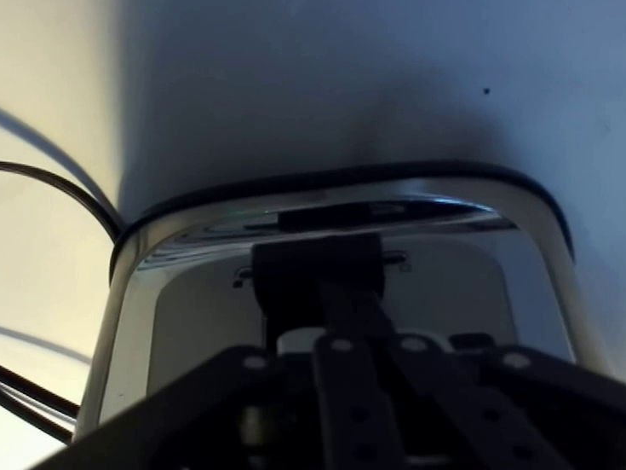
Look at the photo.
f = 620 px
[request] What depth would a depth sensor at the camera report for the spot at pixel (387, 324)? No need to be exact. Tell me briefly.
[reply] Depth: 14 centimetres.
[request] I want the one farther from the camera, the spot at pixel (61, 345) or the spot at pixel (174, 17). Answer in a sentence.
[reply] The spot at pixel (61, 345) is further.
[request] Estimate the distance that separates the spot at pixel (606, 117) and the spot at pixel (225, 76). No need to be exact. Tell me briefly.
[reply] Close to 14 centimetres.
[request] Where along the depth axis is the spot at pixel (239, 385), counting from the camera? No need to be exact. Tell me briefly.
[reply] Roughly 11 centimetres.
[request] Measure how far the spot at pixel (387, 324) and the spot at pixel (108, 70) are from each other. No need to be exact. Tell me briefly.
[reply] About 14 centimetres.
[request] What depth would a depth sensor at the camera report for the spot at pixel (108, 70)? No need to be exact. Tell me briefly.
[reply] Around 22 centimetres.
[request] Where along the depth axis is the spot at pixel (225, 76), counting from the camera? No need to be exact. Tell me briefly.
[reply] 22 centimetres, roughly.
